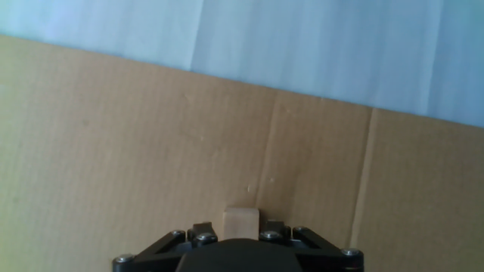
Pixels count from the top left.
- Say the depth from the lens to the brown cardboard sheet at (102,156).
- 31.2 cm
